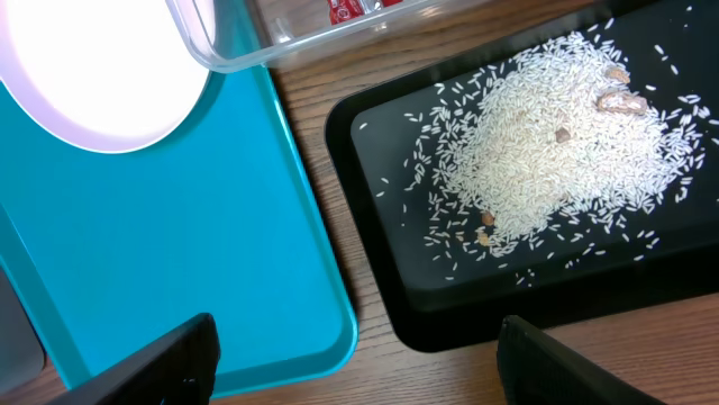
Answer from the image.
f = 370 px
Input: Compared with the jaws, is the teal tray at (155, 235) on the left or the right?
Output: left
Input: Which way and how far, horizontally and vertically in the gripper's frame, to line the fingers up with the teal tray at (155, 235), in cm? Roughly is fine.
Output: The alignment correction needed for the teal tray at (155, 235) in gripper coordinates is 18 cm to the left and 9 cm down.
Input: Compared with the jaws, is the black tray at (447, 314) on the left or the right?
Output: right
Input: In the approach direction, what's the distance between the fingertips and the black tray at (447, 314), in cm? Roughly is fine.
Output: About 15 cm.
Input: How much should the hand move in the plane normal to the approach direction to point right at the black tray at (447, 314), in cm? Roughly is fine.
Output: Move 7 cm to the right and 13 cm down.
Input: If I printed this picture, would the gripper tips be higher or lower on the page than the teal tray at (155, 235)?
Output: In the picture, the gripper tips appear lower than the teal tray at (155, 235).
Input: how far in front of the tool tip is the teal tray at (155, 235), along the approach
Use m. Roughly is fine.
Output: Close to 0.20 m.
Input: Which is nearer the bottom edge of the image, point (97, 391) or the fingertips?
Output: Point (97, 391) is closer to the bottom edge than the fingertips.
